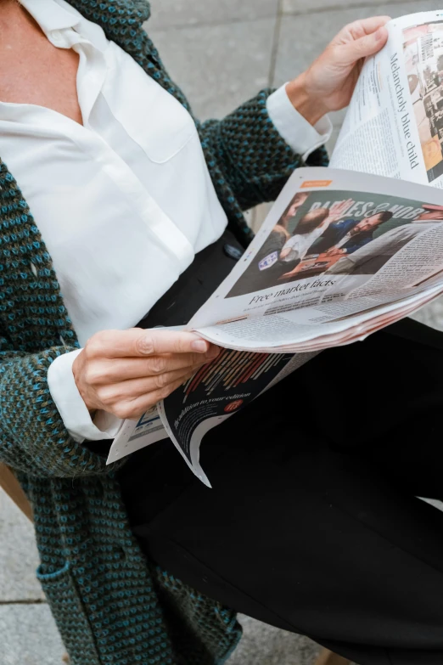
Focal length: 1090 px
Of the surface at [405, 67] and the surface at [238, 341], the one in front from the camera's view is the surface at [238, 341].
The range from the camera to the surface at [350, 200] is 81.2 centimetres.
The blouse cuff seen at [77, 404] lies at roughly 91.6 centimetres from the camera.
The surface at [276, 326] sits 85.6 centimetres from the camera.
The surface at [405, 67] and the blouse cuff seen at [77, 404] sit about 42.7 centimetres from each other.
